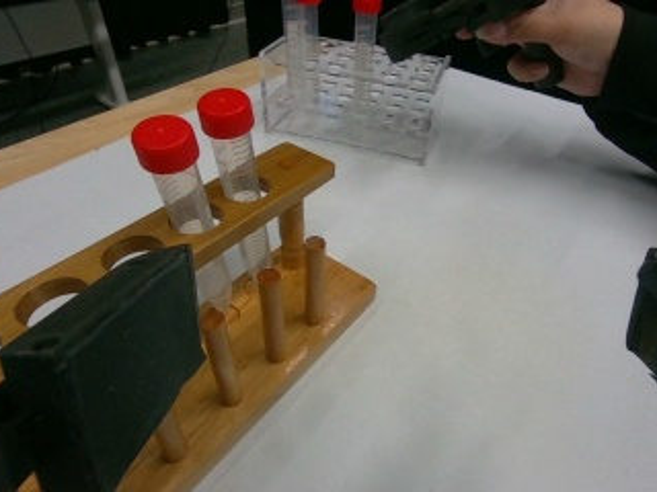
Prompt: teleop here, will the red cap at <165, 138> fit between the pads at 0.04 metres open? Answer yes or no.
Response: yes

